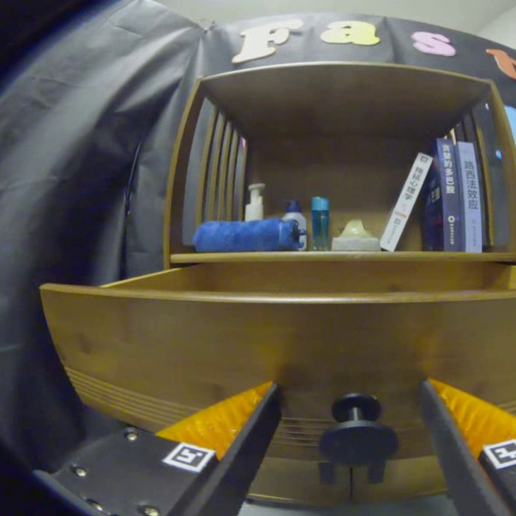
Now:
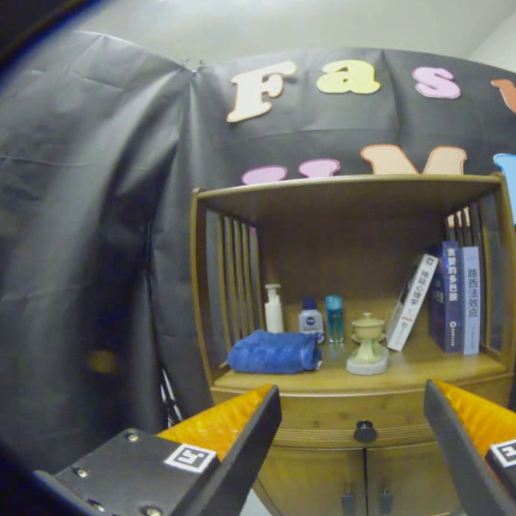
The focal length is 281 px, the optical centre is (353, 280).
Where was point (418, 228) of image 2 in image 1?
[411, 148]
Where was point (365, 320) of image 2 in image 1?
[354, 223]
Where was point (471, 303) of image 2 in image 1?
[470, 195]
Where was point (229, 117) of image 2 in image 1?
[234, 58]
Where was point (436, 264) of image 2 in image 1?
[431, 162]
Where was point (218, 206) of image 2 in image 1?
[216, 94]
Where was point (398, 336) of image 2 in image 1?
[390, 234]
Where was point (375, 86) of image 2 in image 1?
[374, 40]
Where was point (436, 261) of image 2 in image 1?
[431, 159]
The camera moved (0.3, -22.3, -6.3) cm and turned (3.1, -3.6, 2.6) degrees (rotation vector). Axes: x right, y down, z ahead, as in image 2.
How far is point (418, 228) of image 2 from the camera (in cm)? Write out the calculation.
Match in image 1: (411, 148)
Lens distortion: too large to triangulate
Depth by eye ~ 77.0 cm
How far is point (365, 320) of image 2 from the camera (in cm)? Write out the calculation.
Match in image 1: (354, 223)
Lens distortion: too large to triangulate
Depth by eye ~ 69.5 cm
